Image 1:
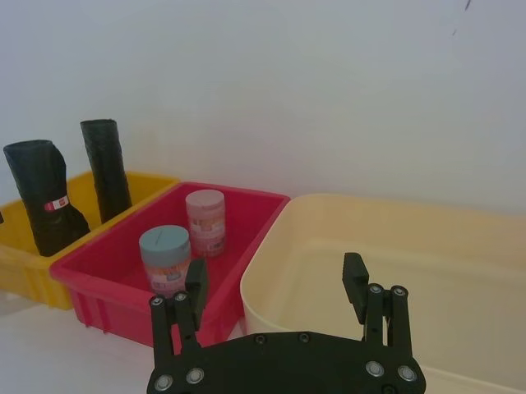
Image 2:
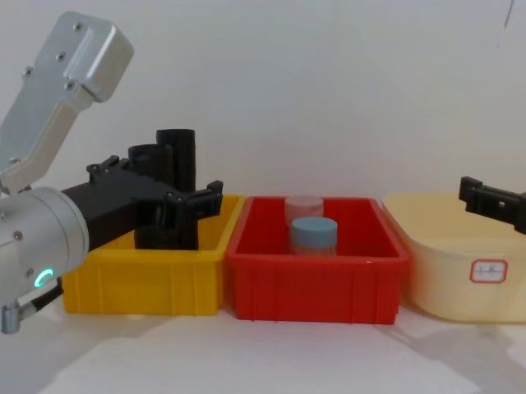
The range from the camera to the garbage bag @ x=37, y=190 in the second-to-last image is 13.2 inches.
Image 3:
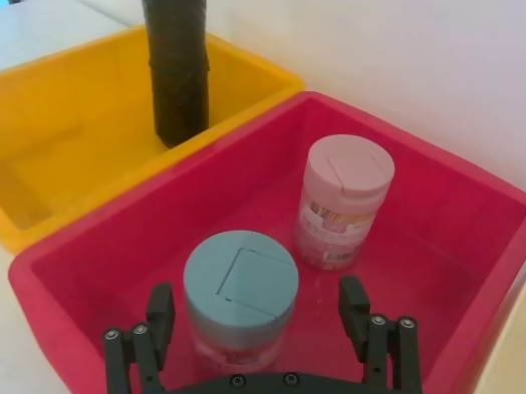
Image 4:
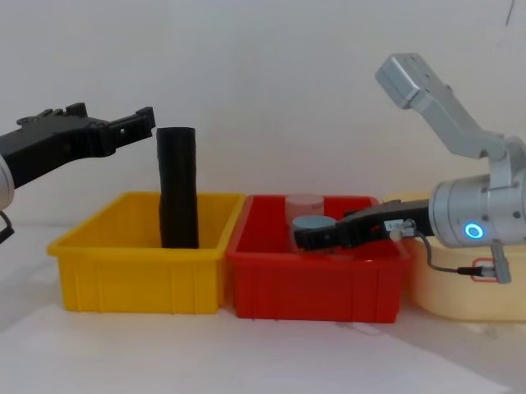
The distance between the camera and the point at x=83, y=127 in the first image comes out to 16.5 inches.
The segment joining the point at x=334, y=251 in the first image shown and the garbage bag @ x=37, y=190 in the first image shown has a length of 14.1 inches.
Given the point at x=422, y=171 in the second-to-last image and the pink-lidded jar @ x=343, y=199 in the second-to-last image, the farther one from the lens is the point at x=422, y=171 in the second-to-last image.
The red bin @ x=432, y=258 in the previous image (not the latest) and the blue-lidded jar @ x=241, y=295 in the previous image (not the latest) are 6.8 inches apart.
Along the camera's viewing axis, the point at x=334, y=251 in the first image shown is 17.3 inches out.
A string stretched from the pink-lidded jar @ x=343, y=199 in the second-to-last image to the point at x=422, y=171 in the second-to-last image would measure 3.1 inches.
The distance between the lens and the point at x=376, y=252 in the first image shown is 17.0 inches.
